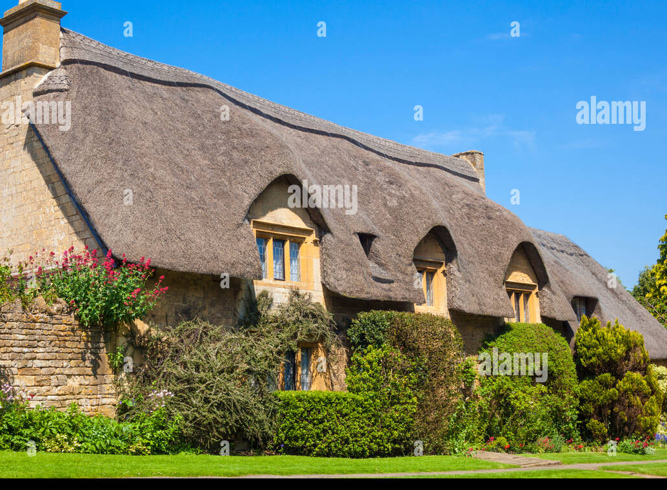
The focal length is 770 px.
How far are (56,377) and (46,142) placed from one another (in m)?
4.89

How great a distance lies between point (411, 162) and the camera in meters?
25.7

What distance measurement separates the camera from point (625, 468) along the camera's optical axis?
14.3 m

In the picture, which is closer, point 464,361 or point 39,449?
point 39,449

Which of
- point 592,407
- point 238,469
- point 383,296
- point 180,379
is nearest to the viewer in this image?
point 238,469

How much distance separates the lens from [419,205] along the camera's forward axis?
2056cm

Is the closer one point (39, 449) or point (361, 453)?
point (39, 449)

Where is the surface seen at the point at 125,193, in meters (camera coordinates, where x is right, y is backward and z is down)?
(-3.77, -13.89, -0.93)

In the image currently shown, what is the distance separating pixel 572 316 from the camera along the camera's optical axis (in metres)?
24.7

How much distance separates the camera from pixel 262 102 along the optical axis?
72.6ft

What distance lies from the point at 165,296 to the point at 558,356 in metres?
12.6

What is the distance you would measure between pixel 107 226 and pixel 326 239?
5.53 meters

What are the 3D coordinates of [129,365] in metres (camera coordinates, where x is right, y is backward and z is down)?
(-3.62, -13.71, 2.15)

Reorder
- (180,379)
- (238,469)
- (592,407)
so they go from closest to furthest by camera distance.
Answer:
(238,469) → (180,379) → (592,407)

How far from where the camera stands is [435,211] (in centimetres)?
2059

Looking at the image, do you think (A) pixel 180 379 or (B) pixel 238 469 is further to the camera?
(A) pixel 180 379

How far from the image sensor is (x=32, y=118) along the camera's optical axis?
15486mm

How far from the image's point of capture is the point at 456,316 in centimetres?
2118

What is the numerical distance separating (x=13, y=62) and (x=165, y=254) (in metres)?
6.46

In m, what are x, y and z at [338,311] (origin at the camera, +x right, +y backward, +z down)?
(0.11, -17.81, 1.52)

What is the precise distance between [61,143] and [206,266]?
3842mm

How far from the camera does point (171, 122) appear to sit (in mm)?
16739

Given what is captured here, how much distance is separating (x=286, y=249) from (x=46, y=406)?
21.1 feet
